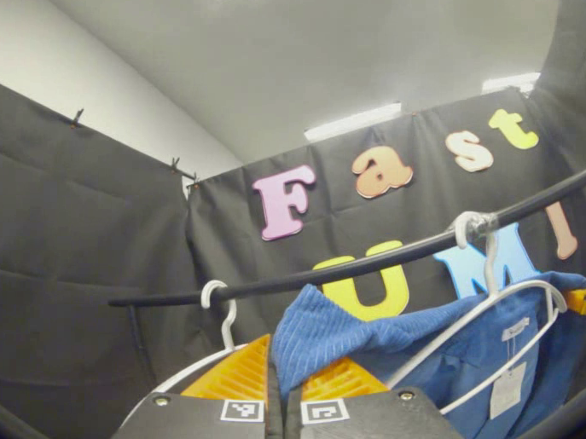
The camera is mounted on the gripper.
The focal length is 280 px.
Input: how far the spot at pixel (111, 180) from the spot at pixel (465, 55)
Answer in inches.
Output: The distance is about 116.1in.
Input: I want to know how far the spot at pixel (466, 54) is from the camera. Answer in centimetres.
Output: Estimated at 169.3cm.
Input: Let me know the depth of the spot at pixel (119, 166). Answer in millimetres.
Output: Depth: 1007mm.
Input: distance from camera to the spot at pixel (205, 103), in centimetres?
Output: Somewhere near 212.5cm.
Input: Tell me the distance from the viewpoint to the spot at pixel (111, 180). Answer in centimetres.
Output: Estimated at 94.2cm.
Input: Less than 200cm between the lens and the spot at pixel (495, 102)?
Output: yes
